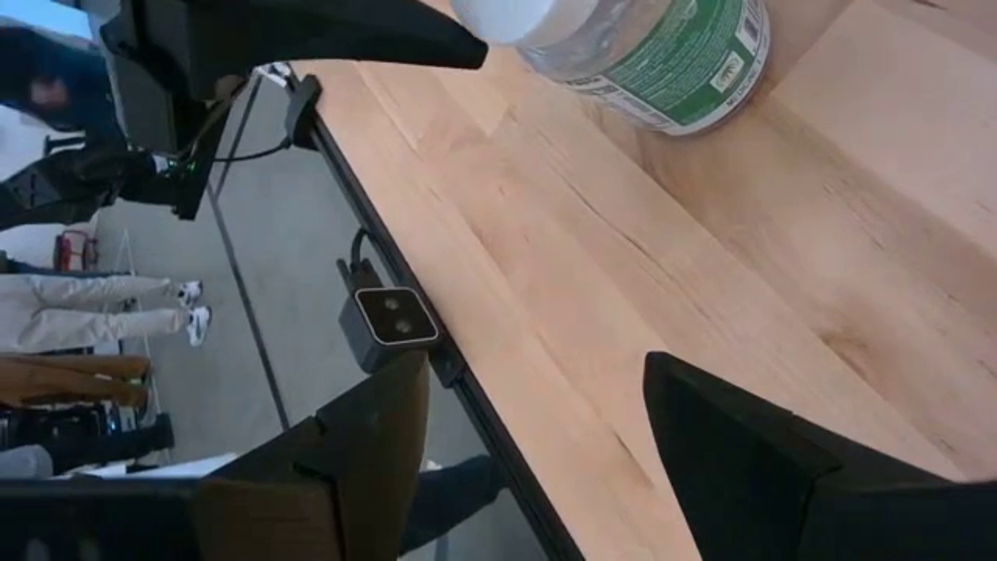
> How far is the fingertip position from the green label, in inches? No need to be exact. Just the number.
5
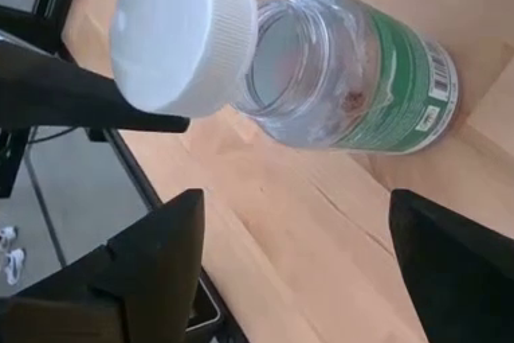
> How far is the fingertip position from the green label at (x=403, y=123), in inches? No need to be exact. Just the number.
3
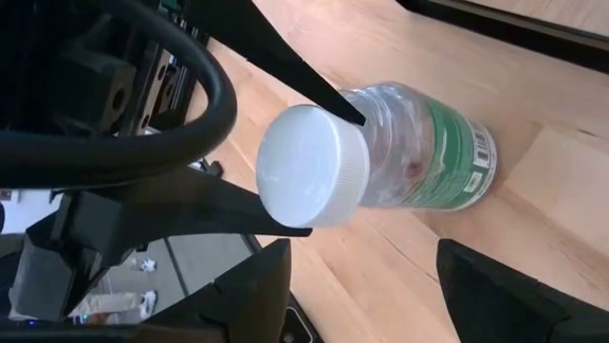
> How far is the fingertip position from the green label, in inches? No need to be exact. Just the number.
4
